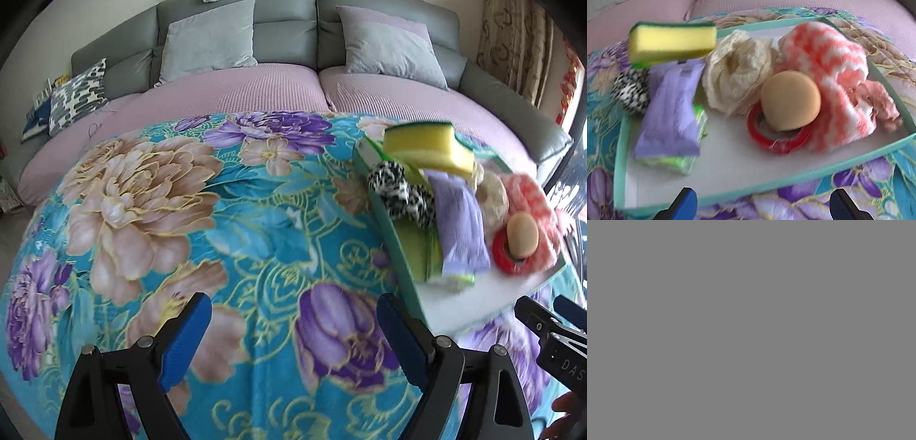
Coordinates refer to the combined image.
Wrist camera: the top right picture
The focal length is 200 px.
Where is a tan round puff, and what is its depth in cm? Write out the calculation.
Location: (791, 101)
Edge pixels: (761, 106), (819, 93)
Span in pixels = √((819 - 761)² + (106 - 93)²) = 59 px
Actual span ≈ 5.0 cm
Distance = focal length · actual span / span in pixels = 200 · 5.0 / 59 = 16.9 cm
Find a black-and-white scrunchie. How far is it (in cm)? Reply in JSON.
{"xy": [631, 95], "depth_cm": 17.7}
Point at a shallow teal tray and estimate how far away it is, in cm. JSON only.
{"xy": [752, 171], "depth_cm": 17.5}
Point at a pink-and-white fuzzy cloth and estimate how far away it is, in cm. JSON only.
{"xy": [829, 75], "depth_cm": 15.7}
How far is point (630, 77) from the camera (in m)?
0.182
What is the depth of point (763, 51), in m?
0.180
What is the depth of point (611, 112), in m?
0.227
